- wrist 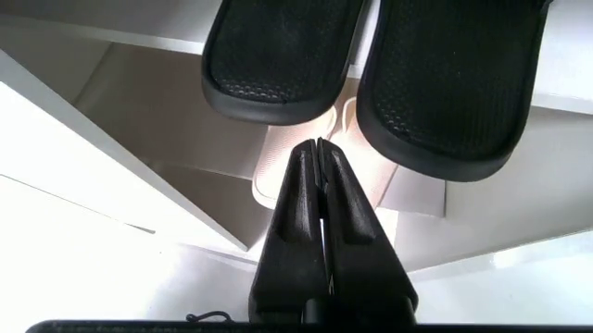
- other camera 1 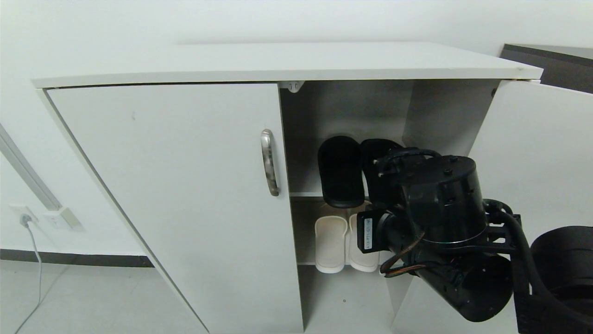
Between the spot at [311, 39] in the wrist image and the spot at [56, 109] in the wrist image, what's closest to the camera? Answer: The spot at [311, 39] in the wrist image
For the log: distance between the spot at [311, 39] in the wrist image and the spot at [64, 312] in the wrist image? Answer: About 84.8 cm
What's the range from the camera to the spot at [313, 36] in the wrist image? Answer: About 19.9 cm
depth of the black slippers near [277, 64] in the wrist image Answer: About 19.6 cm
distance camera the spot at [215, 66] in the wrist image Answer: About 19.8 cm
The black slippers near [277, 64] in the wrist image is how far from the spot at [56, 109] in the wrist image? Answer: About 17.6 cm
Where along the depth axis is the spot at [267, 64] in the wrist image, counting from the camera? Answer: About 19.7 cm
